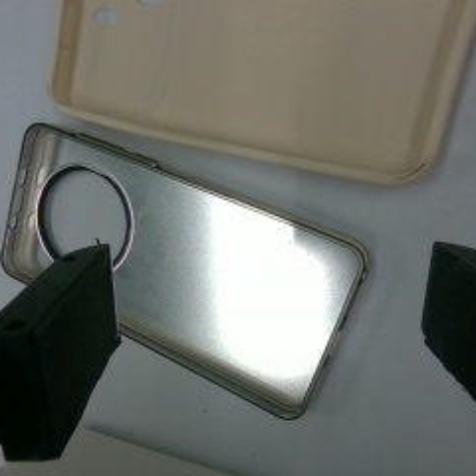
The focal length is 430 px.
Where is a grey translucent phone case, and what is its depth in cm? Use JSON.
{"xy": [237, 278], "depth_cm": 18.4}
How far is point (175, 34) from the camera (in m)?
0.18
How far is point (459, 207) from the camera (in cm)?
15.0
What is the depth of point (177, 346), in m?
0.20
